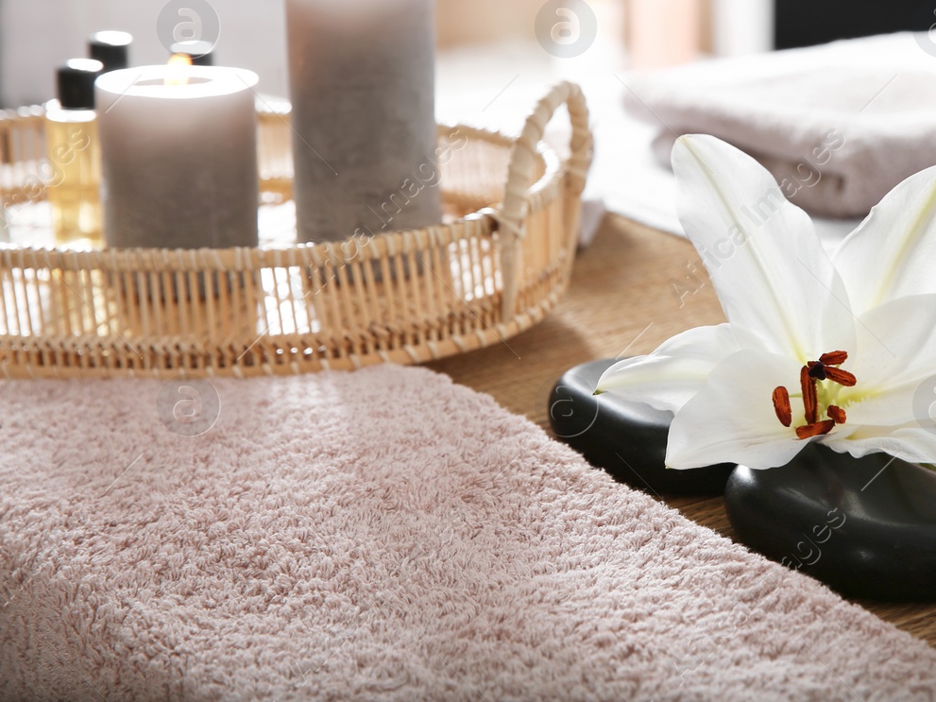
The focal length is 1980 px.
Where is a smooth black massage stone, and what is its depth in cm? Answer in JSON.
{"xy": [866, 525], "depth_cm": 66.6}
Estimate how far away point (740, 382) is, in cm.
67.1
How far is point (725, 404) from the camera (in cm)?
67.0
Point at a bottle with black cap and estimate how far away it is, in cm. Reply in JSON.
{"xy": [75, 155], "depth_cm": 90.9}
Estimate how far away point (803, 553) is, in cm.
67.4
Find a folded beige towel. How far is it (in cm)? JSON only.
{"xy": [903, 130], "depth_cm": 102.6}
